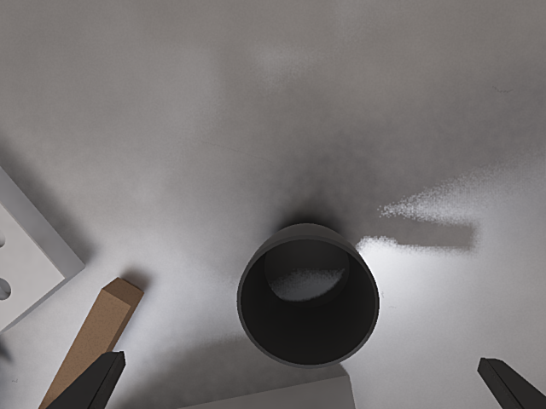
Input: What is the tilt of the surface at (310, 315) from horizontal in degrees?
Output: 78°
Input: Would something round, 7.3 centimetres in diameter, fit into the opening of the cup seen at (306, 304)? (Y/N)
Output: N
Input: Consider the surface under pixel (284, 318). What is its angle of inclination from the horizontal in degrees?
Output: 80°
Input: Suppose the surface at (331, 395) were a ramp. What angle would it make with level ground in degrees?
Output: 90°
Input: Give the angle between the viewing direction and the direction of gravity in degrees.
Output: 11°
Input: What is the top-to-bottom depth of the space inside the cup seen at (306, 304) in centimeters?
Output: 3.7 centimetres
